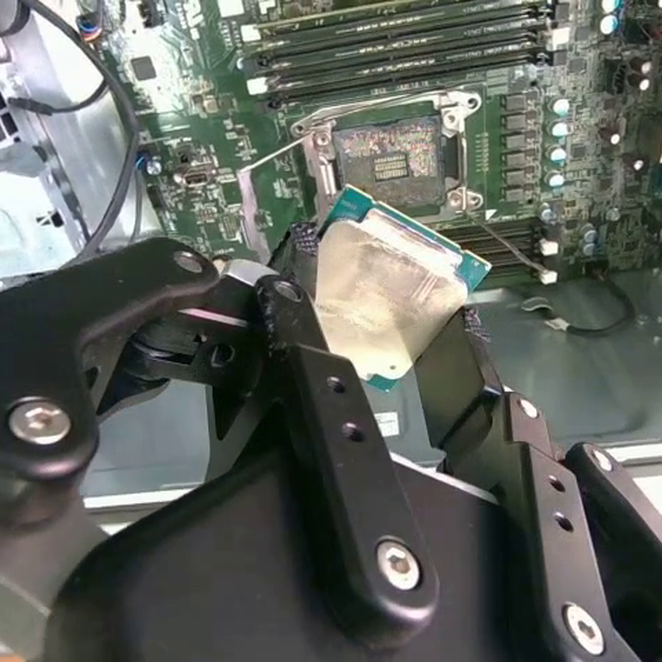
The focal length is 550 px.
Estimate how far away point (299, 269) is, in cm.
13.0
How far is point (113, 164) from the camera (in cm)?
32.8
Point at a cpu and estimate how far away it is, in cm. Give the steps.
Location: (379, 283)
Opposite edges: (318, 258), (441, 329)
Size in the image = √((441 - 318)² + (329 - 258)²) = 142 px
True size ≈ 4.0 cm
Distance from the camera = focal length × true size / size in the image = 550 × 4.0 / 142 = 15.5 cm
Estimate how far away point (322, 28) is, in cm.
26.8
